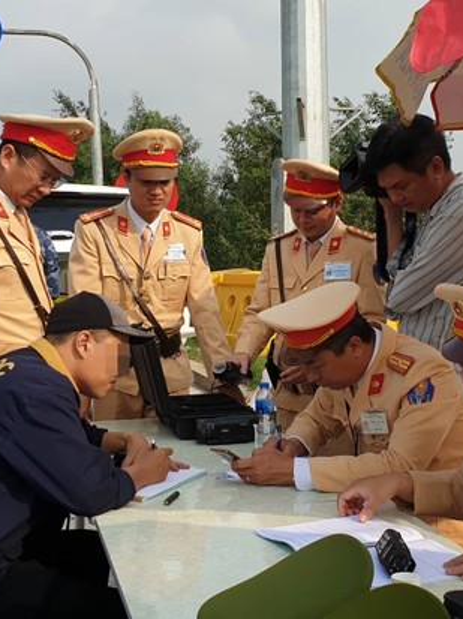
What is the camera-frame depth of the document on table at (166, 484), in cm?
250.8
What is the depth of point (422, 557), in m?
1.868
